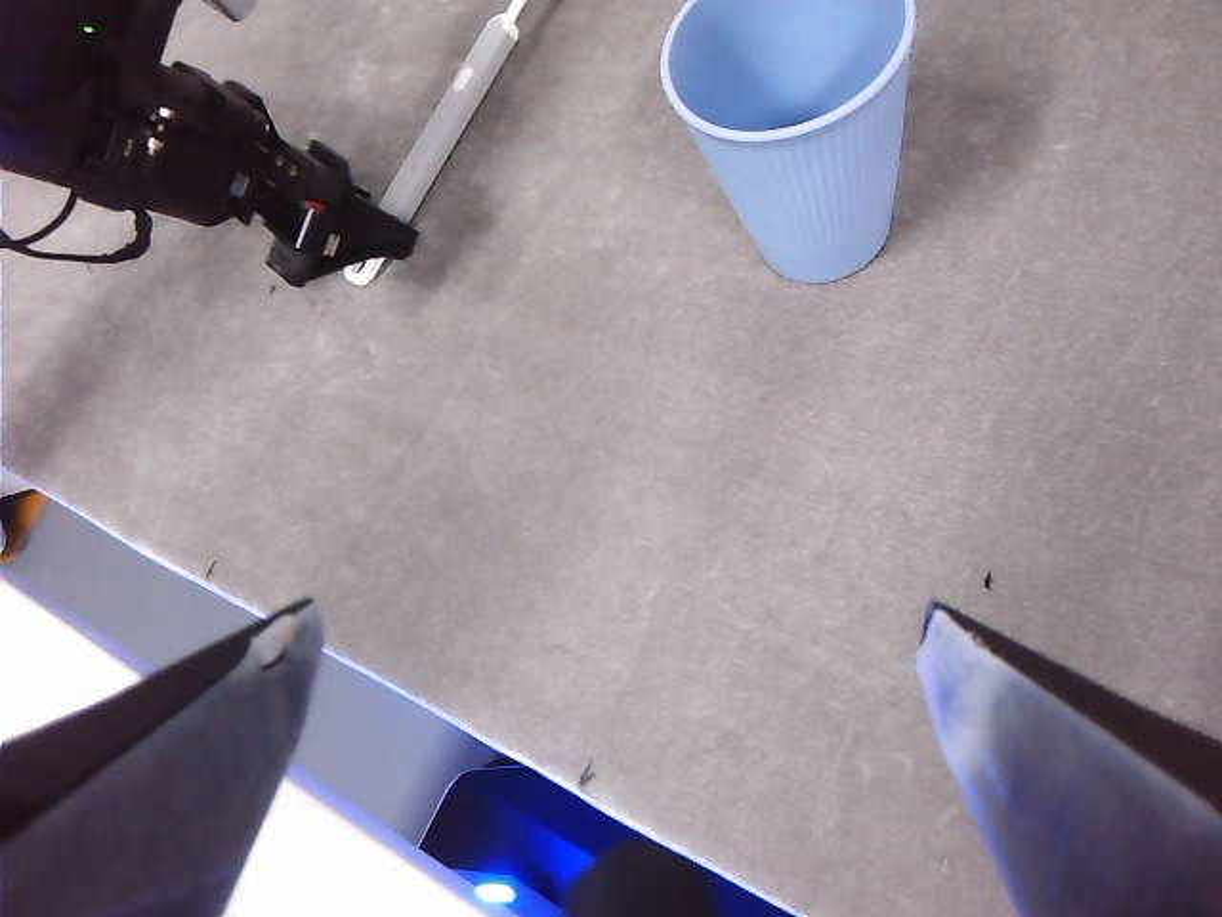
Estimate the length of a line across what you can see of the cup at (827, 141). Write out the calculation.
Real span: about 7.2 cm
Edge pixels: (697, 141), (900, 141)
Span in pixels = 900 - 697 = 203 px
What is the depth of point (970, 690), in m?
0.103
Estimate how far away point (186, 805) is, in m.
0.081
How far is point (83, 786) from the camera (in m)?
0.067
